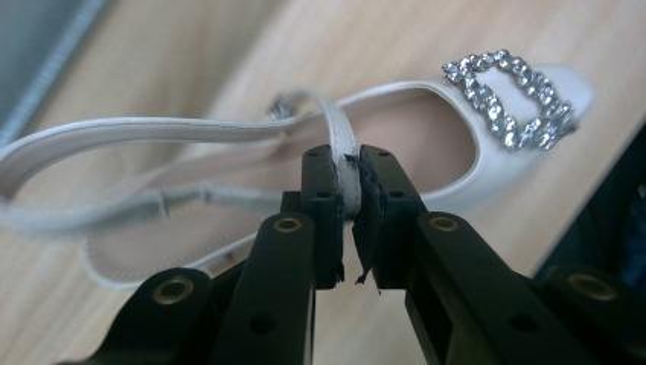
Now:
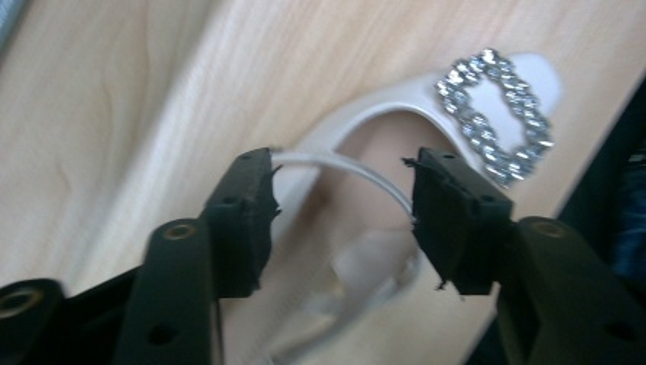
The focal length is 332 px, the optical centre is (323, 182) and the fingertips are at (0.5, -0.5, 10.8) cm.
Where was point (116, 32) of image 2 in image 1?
[181, 37]
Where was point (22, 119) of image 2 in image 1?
[88, 105]
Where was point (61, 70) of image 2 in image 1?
[129, 66]
